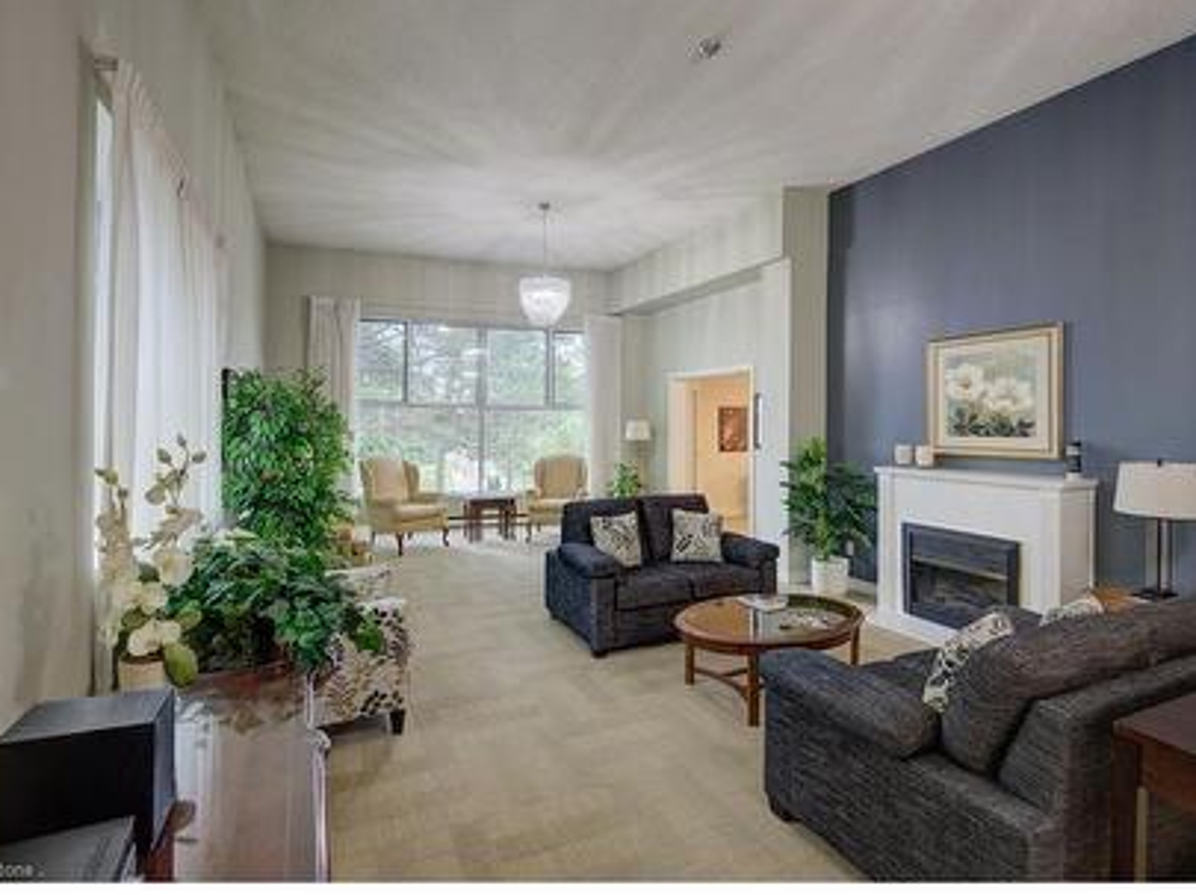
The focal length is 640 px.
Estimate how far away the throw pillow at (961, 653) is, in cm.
204.7
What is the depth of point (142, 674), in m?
1.590
